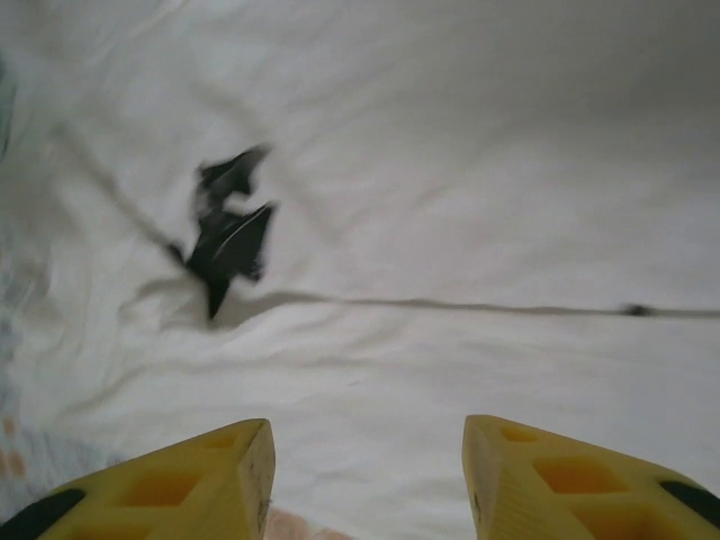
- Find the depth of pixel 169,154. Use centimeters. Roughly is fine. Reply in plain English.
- The camera is separated from pixel 169,154 by 28 centimeters.
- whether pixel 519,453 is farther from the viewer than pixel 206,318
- No
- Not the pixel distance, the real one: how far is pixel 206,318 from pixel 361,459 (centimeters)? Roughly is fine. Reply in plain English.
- The real-world distance between pixel 206,318 and pixel 361,459 is approximately 13 centimeters.
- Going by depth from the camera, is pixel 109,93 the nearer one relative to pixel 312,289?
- No
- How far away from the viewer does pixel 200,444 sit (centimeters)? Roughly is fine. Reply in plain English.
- The z-distance from the camera to pixel 200,444 is 8 centimeters.
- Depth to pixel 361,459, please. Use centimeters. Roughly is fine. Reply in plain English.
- From where the picture was taken, pixel 361,459 is about 24 centimeters away.
